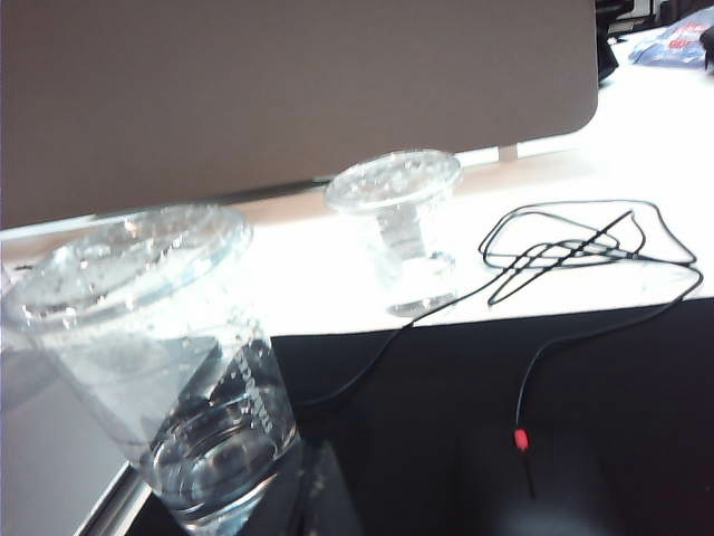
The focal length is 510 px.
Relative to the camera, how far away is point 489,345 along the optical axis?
1.066 feet

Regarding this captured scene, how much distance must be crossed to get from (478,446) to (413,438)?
0.042 m

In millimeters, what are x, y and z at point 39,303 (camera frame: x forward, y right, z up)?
(176, -112, -13)

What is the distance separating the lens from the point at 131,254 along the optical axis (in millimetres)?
190

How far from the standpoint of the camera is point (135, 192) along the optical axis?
2.501 feet

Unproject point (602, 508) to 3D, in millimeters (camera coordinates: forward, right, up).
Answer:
(187, 88, -89)

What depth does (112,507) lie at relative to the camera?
0.271m

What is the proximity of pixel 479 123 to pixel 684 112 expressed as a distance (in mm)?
270

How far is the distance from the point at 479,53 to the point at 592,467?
47.7 centimetres

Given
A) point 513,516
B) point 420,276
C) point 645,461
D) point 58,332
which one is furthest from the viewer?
point 420,276

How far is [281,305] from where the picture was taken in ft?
1.468

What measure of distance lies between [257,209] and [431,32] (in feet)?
1.056

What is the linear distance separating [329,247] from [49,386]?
274mm

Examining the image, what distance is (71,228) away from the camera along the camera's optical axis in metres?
0.848

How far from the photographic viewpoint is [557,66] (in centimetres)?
55.7

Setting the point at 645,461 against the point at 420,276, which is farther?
the point at 420,276

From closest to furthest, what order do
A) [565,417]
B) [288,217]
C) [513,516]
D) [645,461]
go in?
[513,516]
[645,461]
[565,417]
[288,217]

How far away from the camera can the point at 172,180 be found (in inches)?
28.99

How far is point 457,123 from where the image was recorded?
2.004 ft

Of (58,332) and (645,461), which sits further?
(645,461)

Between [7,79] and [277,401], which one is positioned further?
[7,79]

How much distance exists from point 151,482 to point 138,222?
10.9 cm

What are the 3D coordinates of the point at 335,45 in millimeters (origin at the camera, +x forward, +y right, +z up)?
(587, -32, 255)
